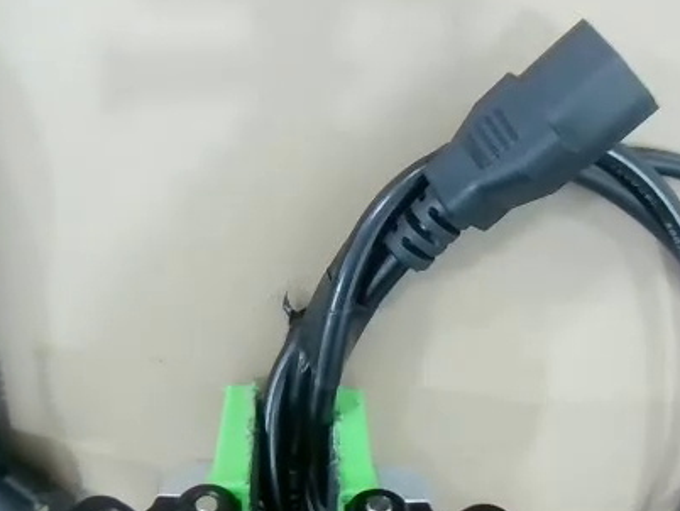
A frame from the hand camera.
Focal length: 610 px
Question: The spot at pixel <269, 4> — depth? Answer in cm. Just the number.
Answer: 13.0

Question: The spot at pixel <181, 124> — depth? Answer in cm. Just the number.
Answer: 13.6

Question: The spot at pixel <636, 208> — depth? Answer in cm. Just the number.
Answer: 14.3

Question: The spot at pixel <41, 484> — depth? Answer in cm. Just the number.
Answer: 14.4

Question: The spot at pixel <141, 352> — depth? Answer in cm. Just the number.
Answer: 14.9

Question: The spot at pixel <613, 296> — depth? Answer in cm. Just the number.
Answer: 15.1

